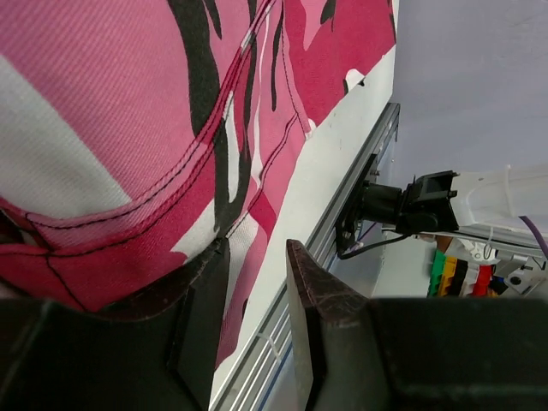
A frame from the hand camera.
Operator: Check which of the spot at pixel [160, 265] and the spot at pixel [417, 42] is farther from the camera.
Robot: the spot at pixel [417, 42]
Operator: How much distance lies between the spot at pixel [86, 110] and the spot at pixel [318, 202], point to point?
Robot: 13.1 inches
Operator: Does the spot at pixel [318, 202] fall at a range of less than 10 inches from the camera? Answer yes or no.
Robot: no
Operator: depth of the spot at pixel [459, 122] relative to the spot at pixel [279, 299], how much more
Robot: 24.1 inches
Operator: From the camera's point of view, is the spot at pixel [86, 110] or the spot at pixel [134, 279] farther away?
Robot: the spot at pixel [134, 279]
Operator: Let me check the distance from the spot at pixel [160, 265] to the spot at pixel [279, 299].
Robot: 1.8 inches
